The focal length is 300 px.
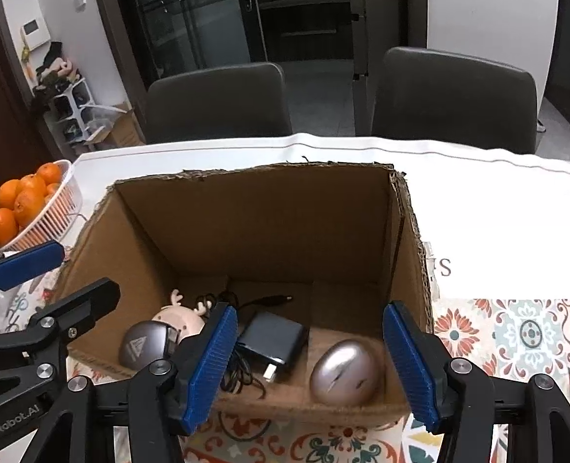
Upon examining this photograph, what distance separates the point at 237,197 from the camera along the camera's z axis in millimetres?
222

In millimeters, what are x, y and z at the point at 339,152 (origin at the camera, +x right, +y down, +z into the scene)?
(86, -125, 462)

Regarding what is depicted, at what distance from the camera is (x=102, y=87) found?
1430 mm

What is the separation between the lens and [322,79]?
2.51 m

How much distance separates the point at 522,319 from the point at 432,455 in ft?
0.54

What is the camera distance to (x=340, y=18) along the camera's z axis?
95.26 inches

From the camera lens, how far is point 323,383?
210mm

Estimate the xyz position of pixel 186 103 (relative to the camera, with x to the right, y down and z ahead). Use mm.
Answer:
(-223, -282, 603)

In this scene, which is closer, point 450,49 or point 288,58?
point 450,49

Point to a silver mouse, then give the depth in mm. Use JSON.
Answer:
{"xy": [346, 373], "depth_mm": 208}

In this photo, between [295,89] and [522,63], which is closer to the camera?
[522,63]

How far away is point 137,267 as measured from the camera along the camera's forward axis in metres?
0.26

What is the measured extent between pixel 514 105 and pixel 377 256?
0.55 m

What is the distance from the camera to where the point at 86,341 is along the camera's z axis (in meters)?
0.18

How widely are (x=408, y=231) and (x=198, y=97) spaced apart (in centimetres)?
58.1

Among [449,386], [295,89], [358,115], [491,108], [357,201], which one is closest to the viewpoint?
[449,386]

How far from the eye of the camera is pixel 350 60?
2705 millimetres

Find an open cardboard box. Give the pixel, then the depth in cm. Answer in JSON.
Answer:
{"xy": [256, 210], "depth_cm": 23.0}

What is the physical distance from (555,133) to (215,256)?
269.2 centimetres
